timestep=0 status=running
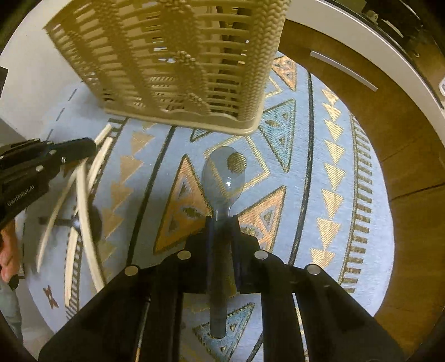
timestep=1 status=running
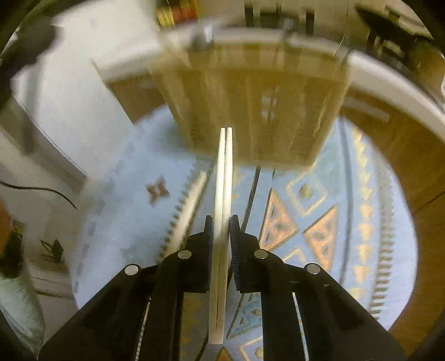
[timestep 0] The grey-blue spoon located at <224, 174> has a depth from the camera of six inches.
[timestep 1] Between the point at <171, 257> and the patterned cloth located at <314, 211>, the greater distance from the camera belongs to the patterned cloth located at <314, 211>.
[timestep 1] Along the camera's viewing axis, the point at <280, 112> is six inches out.
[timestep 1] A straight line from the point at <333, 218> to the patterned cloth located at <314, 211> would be one inch long.
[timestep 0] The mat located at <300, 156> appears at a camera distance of six inches.
